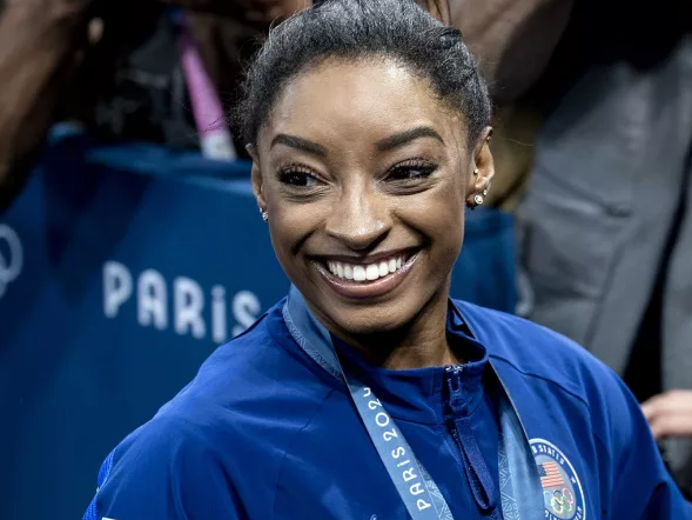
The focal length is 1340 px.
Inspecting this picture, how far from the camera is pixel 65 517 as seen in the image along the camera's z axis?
9.12ft

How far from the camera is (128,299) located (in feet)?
8.62

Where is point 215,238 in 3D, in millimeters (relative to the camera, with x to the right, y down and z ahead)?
(-235, -39, 2425)

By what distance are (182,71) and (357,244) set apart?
1.48m

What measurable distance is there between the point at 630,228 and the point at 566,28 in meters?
0.37

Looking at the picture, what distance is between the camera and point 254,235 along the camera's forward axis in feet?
7.67

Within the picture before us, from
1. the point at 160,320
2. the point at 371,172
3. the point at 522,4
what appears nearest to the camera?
the point at 371,172

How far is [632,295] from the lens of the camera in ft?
7.12

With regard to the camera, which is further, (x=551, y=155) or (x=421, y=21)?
(x=551, y=155)

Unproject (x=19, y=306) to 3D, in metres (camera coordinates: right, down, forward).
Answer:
(-0.70, 0.10, 2.88)

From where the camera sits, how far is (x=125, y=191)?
2611mm

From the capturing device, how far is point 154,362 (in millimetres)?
2574

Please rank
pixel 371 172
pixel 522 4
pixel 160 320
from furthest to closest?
pixel 160 320
pixel 522 4
pixel 371 172

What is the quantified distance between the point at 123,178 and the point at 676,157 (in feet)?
3.46

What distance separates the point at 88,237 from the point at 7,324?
1.14 ft

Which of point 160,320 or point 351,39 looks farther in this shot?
point 160,320

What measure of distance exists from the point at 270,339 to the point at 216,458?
0.55 ft

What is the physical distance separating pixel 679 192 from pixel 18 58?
130cm

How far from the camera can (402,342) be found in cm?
141

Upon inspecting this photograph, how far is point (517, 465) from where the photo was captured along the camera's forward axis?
54.0 inches

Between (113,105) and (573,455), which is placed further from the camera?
(113,105)

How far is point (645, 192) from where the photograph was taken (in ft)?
7.18

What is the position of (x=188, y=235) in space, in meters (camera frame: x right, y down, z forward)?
(-0.29, -0.04, 2.48)
